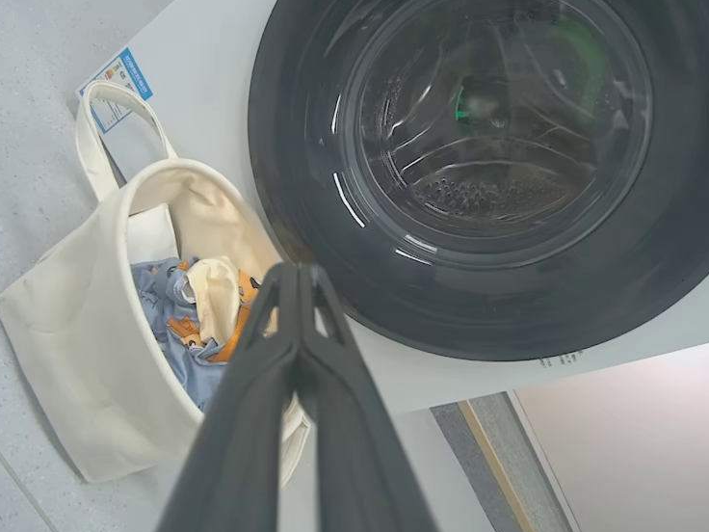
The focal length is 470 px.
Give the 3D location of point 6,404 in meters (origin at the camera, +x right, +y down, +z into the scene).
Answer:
(-0.350, 0.141, 0.451)

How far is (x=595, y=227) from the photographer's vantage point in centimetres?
48.5

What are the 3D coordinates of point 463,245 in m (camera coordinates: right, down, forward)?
(0.123, -0.023, 0.547)

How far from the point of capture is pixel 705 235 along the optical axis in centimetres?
44.3

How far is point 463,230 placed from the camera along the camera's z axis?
54.7 cm

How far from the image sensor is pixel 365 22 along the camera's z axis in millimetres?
489

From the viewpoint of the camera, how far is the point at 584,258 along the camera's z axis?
1.629ft

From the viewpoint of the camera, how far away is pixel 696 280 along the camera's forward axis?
455 mm

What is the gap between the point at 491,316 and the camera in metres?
0.537

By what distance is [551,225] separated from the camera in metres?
0.512

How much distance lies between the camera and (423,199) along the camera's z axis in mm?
552

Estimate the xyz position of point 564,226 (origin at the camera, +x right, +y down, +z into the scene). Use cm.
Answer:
(21.5, -4.1, 50.2)
